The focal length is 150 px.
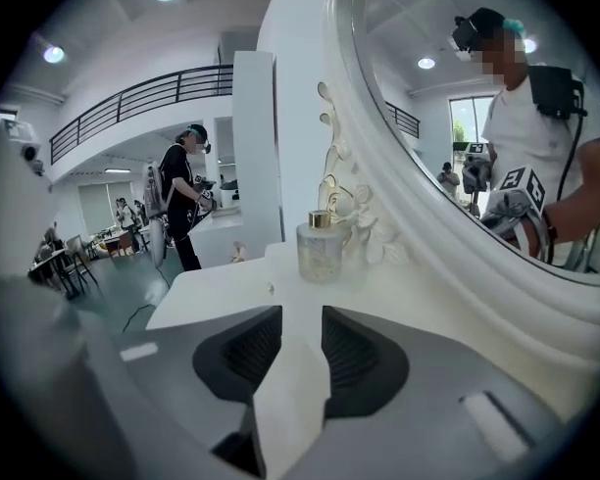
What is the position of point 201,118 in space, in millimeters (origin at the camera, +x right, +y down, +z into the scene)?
(-1875, -2295, 2036)

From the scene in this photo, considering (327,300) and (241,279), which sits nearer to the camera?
(327,300)

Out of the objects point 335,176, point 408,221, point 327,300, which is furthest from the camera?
point 335,176

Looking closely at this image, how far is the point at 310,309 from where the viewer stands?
17.8 centimetres

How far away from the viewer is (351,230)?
0.215m

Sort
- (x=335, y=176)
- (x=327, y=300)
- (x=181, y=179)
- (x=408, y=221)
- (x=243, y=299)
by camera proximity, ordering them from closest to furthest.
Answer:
(x=408, y=221), (x=327, y=300), (x=335, y=176), (x=243, y=299), (x=181, y=179)

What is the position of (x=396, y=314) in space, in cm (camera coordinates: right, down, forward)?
(11.2, 8.8, 14.3)

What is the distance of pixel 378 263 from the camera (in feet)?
0.626

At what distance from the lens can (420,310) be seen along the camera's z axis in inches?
5.07

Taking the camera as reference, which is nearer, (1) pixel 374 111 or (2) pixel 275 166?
(1) pixel 374 111

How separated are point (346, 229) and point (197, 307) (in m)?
0.352

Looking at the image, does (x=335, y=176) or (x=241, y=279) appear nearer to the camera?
(x=335, y=176)

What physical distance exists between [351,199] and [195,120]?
11.507 ft

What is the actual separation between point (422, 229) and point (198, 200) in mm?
1380

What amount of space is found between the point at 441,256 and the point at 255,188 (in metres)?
0.957

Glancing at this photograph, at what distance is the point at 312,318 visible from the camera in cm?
16.7

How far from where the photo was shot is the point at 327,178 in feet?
0.866

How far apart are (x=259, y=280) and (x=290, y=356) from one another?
208 mm

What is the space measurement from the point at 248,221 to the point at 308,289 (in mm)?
846

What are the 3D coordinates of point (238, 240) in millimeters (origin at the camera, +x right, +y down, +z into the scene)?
(-416, 3, 968)

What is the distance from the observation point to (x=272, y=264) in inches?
11.20

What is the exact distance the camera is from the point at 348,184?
21.5 cm

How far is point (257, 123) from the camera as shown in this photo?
758 millimetres
